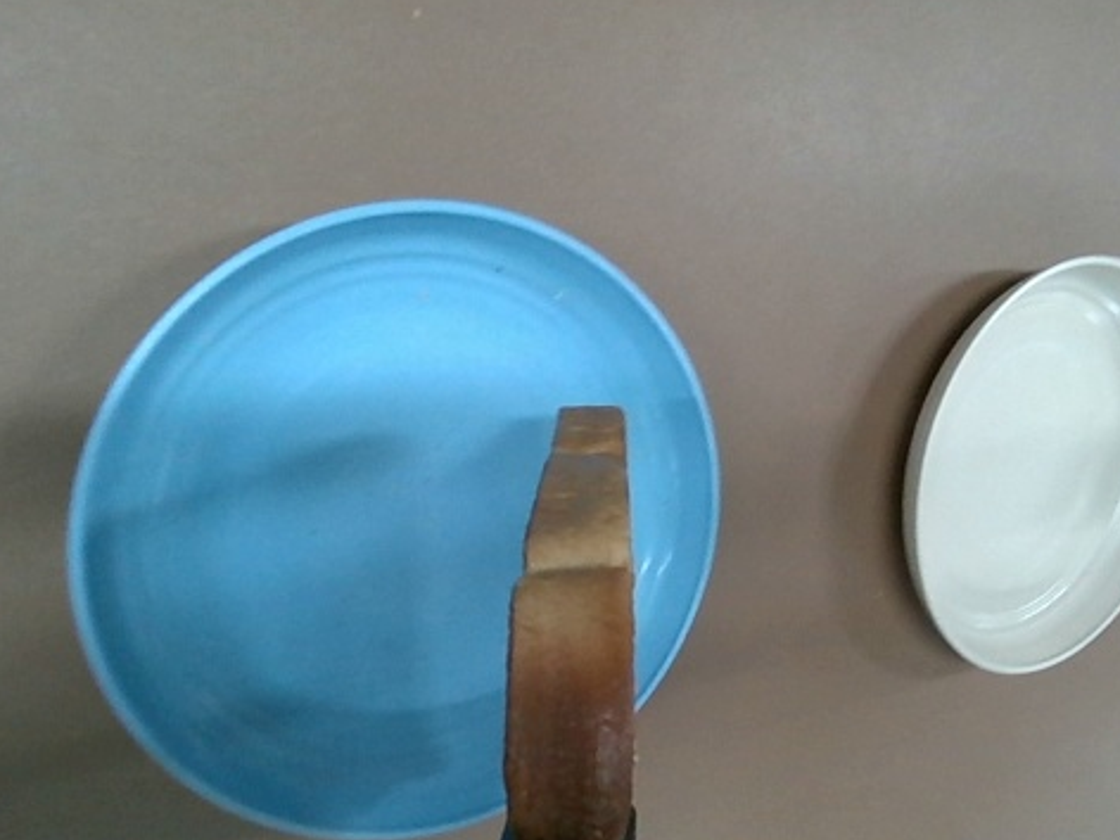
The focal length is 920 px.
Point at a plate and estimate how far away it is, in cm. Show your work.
Pixel: (316, 452)
Endpoints: (119, 717), (659, 314)
Span in the image = sqrt((659 - 119)^2 + (717 - 314)^2) = 674 px
Actual span: about 19.7 cm
Distance from the camera = focal length * actual span / span in the image = 920 * 19.7 / 674 = 26.9 cm
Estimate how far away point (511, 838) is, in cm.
14.2
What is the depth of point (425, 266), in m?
0.273
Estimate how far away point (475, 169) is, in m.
0.283
